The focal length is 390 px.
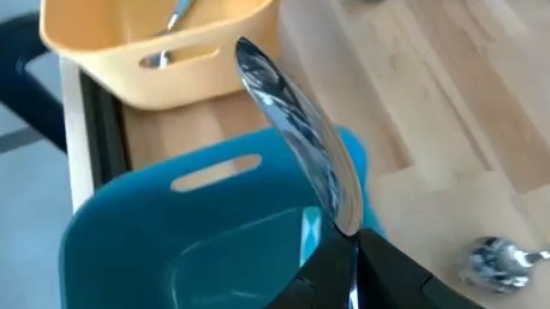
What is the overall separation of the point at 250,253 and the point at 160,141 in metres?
0.105

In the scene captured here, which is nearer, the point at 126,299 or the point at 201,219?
the point at 126,299

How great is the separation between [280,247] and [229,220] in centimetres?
3.4

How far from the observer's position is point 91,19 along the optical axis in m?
0.286

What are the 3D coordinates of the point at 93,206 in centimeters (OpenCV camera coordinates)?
(-7.9, 2.3, 17.9)

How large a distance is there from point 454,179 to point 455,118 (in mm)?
46

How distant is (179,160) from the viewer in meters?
0.186

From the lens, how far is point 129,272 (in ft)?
0.644

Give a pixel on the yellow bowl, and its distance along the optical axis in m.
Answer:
(136,57), 0.247 m

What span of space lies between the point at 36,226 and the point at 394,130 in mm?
1253

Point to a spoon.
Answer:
(296, 134)

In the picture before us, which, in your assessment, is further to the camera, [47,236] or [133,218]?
[47,236]

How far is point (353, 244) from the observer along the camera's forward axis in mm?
90

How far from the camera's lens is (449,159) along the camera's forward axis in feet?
0.795

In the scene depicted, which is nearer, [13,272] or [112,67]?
[112,67]

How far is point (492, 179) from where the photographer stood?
23.1 cm

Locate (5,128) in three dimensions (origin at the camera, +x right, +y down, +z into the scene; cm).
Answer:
(-89.1, -8.4, 139.8)

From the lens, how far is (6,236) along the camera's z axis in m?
1.212

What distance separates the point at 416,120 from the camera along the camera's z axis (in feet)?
0.848
